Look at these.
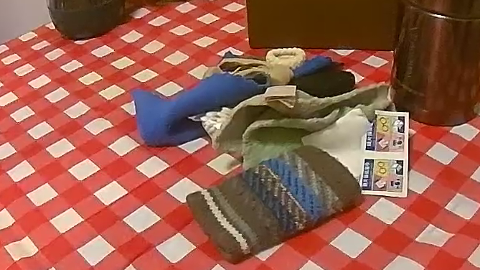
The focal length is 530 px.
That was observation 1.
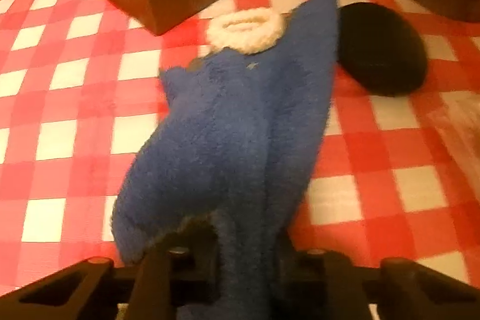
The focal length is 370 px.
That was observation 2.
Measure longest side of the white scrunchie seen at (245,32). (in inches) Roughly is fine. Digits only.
2
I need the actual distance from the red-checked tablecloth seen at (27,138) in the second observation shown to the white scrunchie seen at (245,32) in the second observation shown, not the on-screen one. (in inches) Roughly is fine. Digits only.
6
